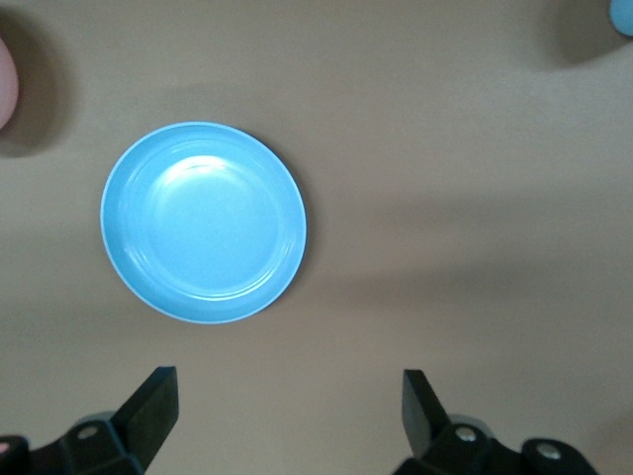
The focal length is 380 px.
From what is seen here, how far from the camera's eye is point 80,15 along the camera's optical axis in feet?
1.16

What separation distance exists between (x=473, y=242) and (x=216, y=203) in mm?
268

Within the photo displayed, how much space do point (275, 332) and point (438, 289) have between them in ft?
0.60

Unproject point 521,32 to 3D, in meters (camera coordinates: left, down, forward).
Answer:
(-0.190, -0.194, 0.356)

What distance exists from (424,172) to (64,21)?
37.1 cm

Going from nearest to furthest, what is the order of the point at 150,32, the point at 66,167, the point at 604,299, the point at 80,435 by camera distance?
the point at 80,435 < the point at 150,32 < the point at 66,167 < the point at 604,299

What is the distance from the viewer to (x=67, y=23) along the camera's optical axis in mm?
354

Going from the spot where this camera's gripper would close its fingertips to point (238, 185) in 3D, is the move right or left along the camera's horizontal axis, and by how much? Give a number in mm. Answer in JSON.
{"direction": "left", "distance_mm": 69}

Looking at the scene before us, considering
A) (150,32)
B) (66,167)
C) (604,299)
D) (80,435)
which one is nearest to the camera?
(80,435)

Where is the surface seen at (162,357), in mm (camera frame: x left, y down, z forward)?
(176, 134, 428)

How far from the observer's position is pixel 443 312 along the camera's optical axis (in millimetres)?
416

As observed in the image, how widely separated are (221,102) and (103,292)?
23.9 cm

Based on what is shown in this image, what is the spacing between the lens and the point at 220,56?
1.184 ft

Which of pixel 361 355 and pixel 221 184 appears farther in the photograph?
pixel 361 355

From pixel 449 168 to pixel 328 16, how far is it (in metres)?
0.18

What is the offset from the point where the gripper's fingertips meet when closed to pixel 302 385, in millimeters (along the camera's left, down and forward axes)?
(8, 107, 271)

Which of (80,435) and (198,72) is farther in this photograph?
(198,72)

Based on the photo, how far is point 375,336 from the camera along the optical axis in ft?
1.39

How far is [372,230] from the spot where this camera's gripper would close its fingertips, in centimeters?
25.2

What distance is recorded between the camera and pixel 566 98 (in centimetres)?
36.9

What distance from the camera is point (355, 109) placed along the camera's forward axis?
371mm

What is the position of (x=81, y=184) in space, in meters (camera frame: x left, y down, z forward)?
(0.242, -0.056, 0.387)

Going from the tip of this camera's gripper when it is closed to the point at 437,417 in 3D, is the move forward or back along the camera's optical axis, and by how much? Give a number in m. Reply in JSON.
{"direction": "back", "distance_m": 0.049}

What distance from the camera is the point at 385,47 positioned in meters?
0.36

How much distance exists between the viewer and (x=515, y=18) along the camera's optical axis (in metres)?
0.35

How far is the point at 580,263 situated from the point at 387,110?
26.3 centimetres

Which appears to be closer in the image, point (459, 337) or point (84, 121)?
point (84, 121)
